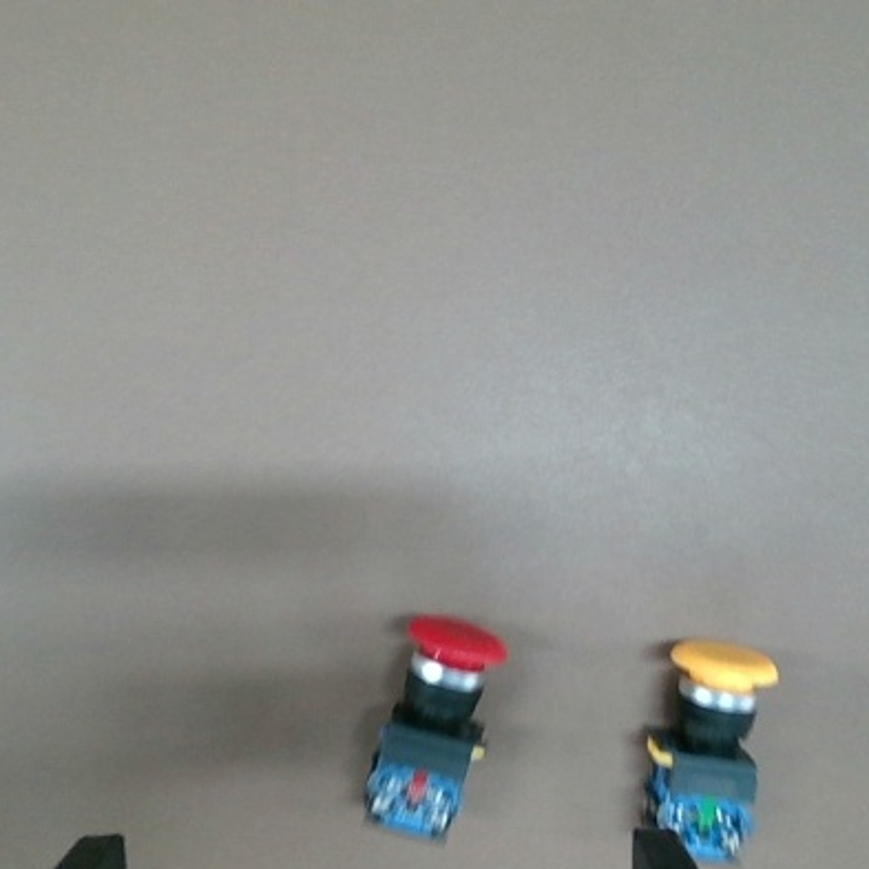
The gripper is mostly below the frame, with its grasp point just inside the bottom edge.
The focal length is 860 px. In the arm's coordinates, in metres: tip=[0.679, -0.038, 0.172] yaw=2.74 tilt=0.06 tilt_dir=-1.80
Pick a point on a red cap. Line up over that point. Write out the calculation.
Red cap: at (454, 642)
Going straight down, the gripper lands at: (407, 677)
Error right in the picture ≈ 0.017 m
Error up in the picture ≈ 0.014 m
Picture right, in the arm's axes = (cos(yaw), sin(yaw)) = (cos(2.74), sin(2.74)) = (-0.920, 0.391)
Picture up, in the arm's axes = (-sin(yaw), cos(yaw)) = (-0.391, -0.920)
Move = error right * picture right + error up * picture up = 0.017 * (-0.920, 0.391) + 0.014 * (-0.391, -0.920) = (-0.021, -0.006) m
New position = tip + move = (0.679, -0.038) + (-0.021, -0.006) = (0.658, -0.044) m
Length of the move = sqrt((-0.021)^2 + (-0.006)^2) = 0.022 m
Lined up to begin with (within 0.02 m)? 0.022 >= 0.02, so no
